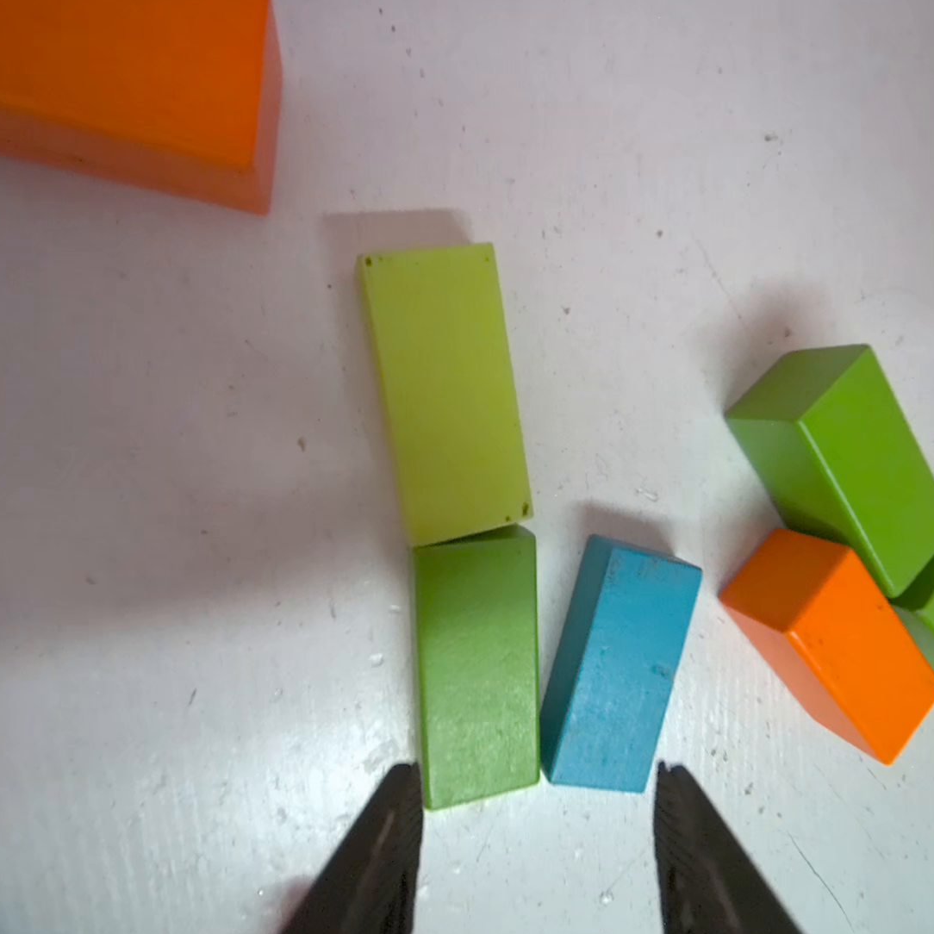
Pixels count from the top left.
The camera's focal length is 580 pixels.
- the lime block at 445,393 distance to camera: 12.9 centimetres
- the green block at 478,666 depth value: 13.9 centimetres
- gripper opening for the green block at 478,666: 3.0 centimetres
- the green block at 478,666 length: 6.1 centimetres
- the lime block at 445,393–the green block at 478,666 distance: 6.1 centimetres
